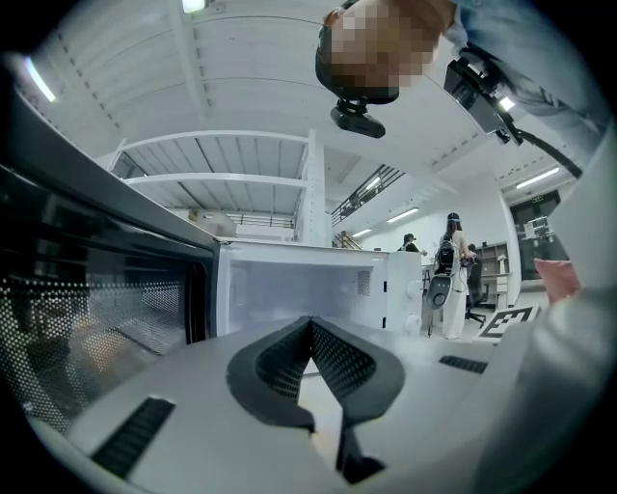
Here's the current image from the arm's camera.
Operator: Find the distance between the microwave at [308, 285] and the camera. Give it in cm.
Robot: 50.1 cm
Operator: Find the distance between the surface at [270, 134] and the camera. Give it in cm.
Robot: 92.8 cm
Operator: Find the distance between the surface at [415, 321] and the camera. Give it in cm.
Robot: 24.3 cm
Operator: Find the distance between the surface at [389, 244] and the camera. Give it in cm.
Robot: 440.3 cm
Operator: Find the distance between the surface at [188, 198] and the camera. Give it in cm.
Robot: 103.7 cm
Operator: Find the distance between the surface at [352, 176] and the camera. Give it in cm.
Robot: 372.6 cm
